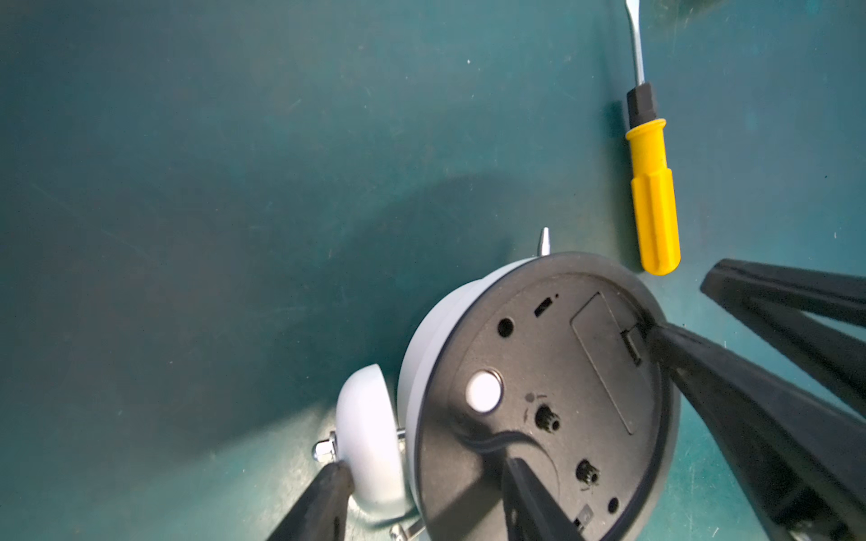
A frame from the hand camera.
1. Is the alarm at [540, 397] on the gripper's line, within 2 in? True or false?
true
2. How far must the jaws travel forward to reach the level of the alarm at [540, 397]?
1.6 cm
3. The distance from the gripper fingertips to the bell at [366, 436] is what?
2.1 cm
